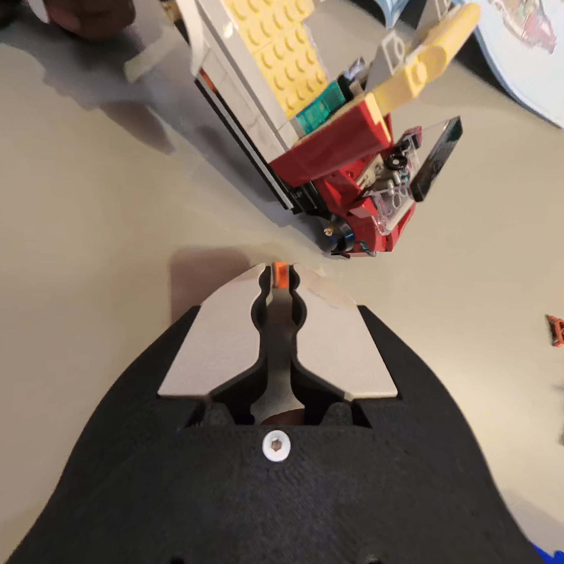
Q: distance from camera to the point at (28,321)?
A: approximately 132 millimeters
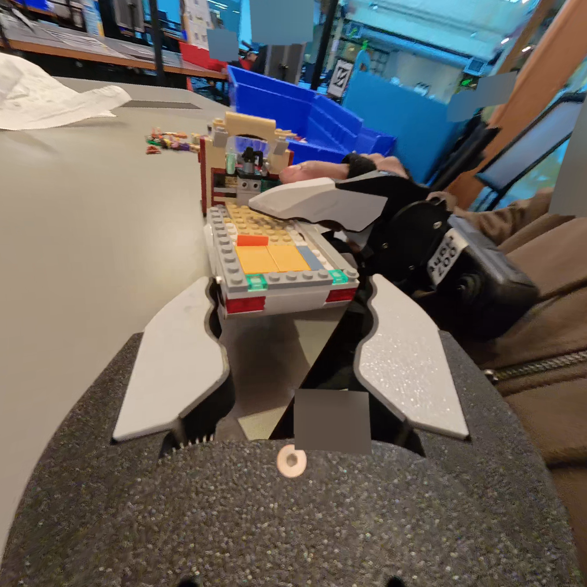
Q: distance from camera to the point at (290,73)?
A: approximately 1661 millimeters
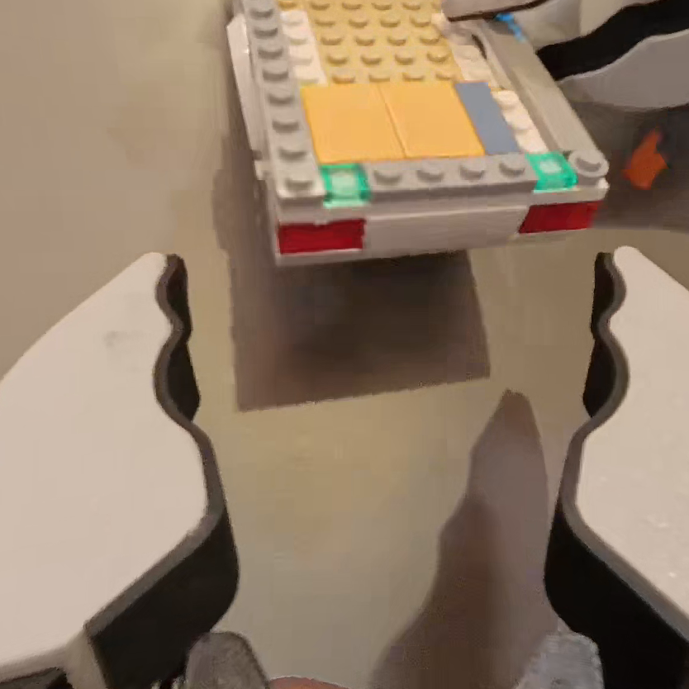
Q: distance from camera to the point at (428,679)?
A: approximately 152 millimeters
